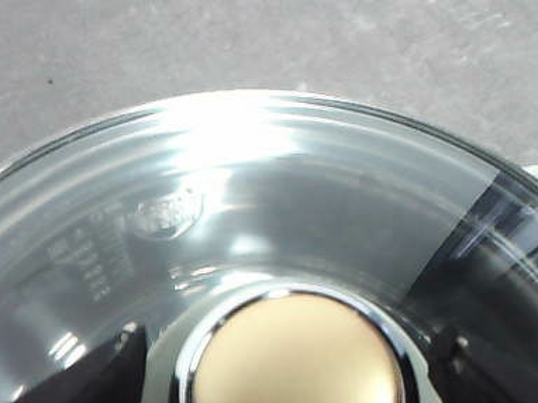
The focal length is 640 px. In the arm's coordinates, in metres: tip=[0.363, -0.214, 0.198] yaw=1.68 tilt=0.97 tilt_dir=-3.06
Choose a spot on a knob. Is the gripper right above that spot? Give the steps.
Knob: pixel (295, 402)
Spot straight below the gripper: (290, 344)
Offset right in the image ≈ 0.000 m
Offset up in the image ≈ -0.016 m
Image right, in the arm's axes = (cos(yaw), sin(yaw)) = (cos(1.68), sin(1.68)) = (-0.109, 0.994)
Image up, in the arm's axes = (-sin(yaw), cos(yaw)) = (-0.994, -0.109)
Move = offset right * image right + offset up * image up = 0.000 * (-0.109, 0.994) + (-0.016) * (-0.994, -0.109) = (0.016, 0.002) m
New position = tip + move = (0.363, -0.214) + (0.016, 0.002) = (0.379, -0.212) m
Length of the move = sqrt(0.016^2 + 0.002^2) = 0.016 m
Lined up (within 0.02 m)? 0.016 < 0.02, so yes
